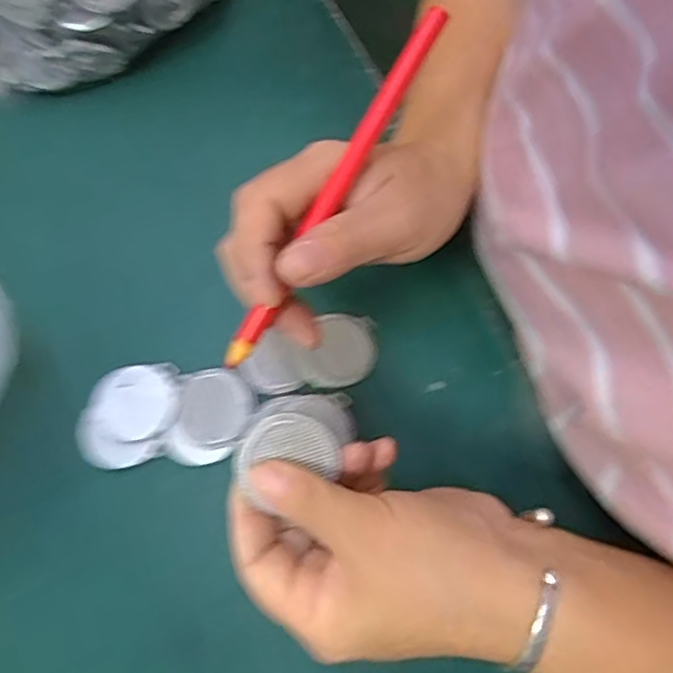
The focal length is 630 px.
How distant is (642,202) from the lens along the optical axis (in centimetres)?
20.4

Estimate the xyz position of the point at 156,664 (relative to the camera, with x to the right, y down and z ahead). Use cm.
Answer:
(-9.2, 16.6, 33.9)

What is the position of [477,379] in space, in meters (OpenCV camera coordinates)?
(0.078, 0.023, 0.347)

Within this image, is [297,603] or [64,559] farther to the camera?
[64,559]

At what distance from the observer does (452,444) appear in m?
0.335

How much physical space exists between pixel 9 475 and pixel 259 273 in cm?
20.5

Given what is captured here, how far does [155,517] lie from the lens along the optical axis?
35.3cm

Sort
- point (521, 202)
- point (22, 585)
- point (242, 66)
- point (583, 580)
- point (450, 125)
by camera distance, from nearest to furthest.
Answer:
point (583, 580), point (521, 202), point (450, 125), point (22, 585), point (242, 66)

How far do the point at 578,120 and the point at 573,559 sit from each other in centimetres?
15.9

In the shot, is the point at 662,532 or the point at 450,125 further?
the point at 450,125

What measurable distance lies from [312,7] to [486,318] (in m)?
0.242

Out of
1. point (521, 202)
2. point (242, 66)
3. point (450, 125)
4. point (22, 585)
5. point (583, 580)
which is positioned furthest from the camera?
point (242, 66)

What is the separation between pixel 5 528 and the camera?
338mm

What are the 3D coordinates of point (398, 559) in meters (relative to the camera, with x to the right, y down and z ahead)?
(0.021, 0.073, 0.216)

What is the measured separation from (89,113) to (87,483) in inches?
8.97

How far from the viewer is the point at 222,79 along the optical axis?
1.281 ft

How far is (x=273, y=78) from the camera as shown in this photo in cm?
39.3

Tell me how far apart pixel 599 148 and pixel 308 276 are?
0.114 meters

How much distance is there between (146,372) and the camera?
1.135 feet

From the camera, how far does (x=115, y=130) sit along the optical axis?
39.1 cm

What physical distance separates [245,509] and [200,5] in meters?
0.309

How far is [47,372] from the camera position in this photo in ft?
1.142

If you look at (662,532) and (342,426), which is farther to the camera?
(342,426)
